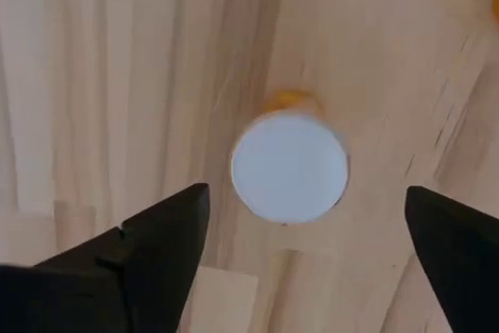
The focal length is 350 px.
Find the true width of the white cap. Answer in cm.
approximately 4.7 cm

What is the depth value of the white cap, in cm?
approximately 13.9 cm

